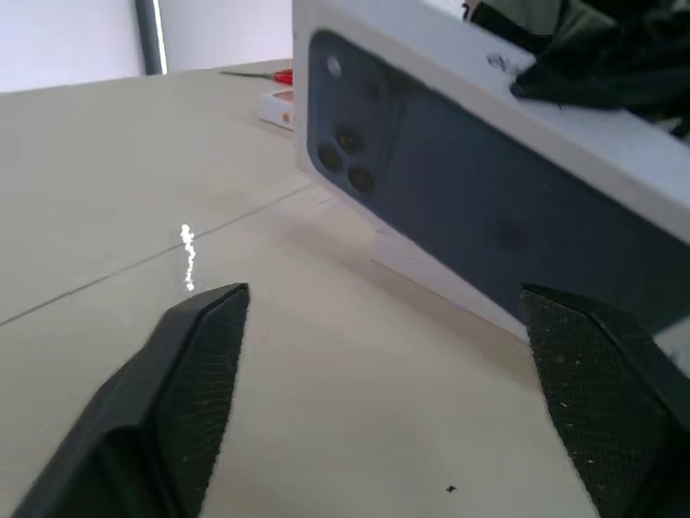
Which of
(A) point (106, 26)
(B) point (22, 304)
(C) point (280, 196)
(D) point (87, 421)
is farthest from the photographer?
(A) point (106, 26)

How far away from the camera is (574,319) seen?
0.078 m

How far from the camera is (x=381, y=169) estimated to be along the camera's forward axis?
0.608 feet

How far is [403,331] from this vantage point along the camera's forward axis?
0.228m

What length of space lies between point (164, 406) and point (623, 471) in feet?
0.224

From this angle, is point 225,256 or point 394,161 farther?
point 225,256

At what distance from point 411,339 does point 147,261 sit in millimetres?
167

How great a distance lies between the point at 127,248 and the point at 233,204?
0.088 meters

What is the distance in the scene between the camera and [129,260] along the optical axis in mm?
261

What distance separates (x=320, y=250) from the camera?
11.35 inches

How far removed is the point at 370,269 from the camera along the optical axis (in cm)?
27.6

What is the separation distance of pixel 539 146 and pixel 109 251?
251 millimetres

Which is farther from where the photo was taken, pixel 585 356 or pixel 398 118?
pixel 398 118

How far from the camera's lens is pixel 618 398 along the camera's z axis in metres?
0.065

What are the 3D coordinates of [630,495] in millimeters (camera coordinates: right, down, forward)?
(42, 35, 62)

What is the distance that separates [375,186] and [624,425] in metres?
0.148

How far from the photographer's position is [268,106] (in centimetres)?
48.4

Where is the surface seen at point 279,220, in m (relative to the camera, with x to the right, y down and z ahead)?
(-0.050, -0.030, 0.317)

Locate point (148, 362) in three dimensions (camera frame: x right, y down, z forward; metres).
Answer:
(-0.030, 0.015, 0.064)

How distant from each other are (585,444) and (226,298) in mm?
71

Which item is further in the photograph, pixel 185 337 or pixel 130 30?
pixel 130 30

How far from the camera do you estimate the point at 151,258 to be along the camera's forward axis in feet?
0.868

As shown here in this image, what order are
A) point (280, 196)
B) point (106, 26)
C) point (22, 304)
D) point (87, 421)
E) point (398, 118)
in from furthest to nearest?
point (106, 26)
point (280, 196)
point (22, 304)
point (398, 118)
point (87, 421)
